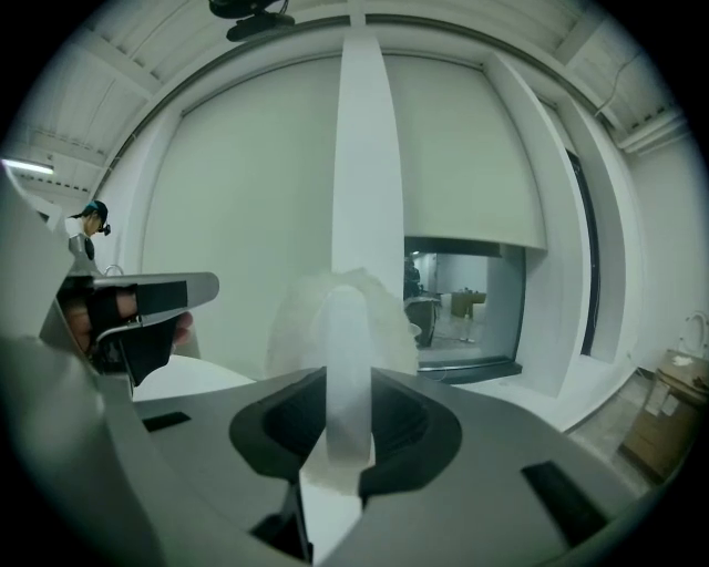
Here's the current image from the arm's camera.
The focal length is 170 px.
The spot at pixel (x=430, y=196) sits 59 centimetres from the camera.
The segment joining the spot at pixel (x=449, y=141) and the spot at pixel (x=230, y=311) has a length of 128 centimetres.
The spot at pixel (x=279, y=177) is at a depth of 64 centimetres.
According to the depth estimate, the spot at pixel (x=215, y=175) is 67 centimetres from the camera.
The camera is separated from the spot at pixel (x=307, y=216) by 64 centimetres.
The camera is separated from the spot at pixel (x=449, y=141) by 57 centimetres.
